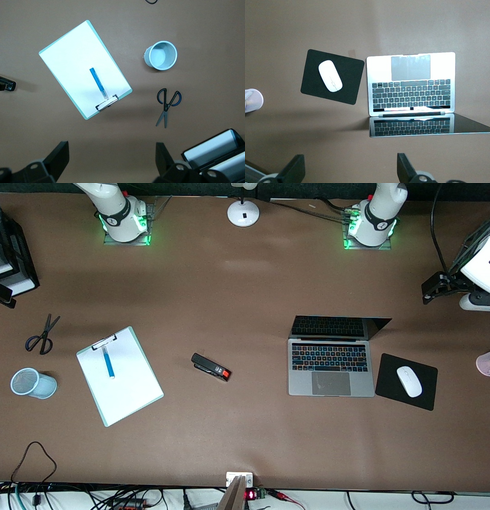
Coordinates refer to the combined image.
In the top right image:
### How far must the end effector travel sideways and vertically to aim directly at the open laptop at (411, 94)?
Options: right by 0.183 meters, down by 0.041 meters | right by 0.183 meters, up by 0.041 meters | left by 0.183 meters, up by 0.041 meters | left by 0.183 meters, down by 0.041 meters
right by 0.183 meters, up by 0.041 meters

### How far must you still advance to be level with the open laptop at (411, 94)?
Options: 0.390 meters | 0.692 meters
0.390 meters

